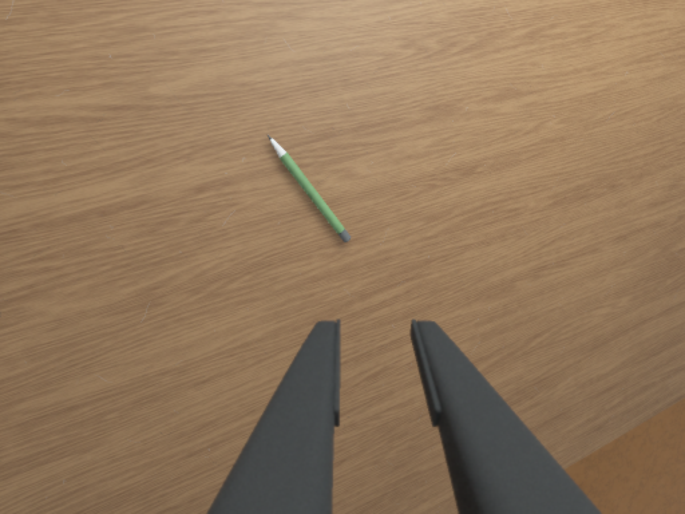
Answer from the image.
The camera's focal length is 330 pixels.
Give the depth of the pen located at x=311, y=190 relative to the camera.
23.8 cm
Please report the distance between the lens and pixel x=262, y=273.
24.7 cm
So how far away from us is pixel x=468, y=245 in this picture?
30.0 cm
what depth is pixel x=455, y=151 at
27.6 cm
